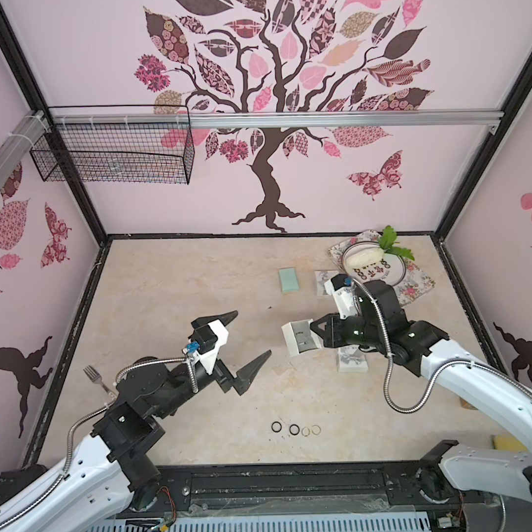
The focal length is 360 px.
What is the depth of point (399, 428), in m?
0.837
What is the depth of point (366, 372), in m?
0.909
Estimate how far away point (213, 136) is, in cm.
100.3
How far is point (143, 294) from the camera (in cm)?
108.7
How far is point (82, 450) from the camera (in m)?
0.508
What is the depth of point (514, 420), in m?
0.457
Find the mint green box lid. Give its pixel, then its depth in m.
(288, 282), 1.074 m
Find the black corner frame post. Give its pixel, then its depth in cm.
(499, 136), 96.7 cm
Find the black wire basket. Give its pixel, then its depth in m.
(129, 144), 0.969 m
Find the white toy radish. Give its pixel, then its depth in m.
(386, 240), 1.168 m
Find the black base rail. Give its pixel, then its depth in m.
(367, 487), 0.763 m
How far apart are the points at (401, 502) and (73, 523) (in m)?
0.610
